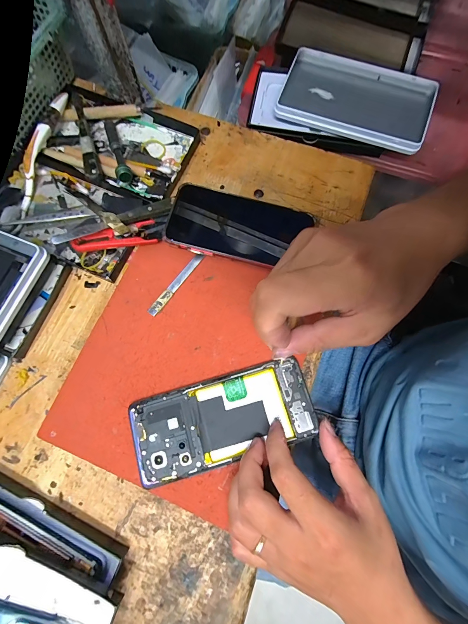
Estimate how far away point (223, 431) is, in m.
0.25
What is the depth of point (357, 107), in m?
0.35
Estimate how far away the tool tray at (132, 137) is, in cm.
32.1
